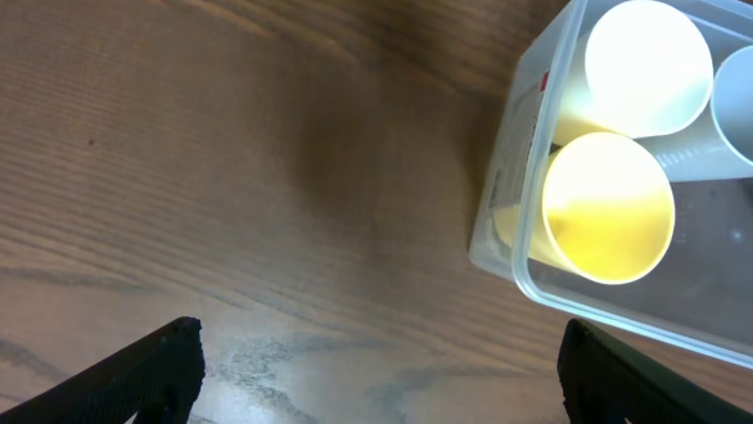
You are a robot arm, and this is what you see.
Relative to where the gripper currently aims, the white cup at pixel (639, 81) lies 5.6 inches to the right and 1.1 inches up.
The yellow cup at pixel (602, 233) is located 8.5 inches from the end effector's fingertips.
The container at pixel (704, 303) lies roughly 13.1 inches from the fingertips.
To be level with the white cup at pixel (639, 81), the gripper must still advance 6.2 inches.
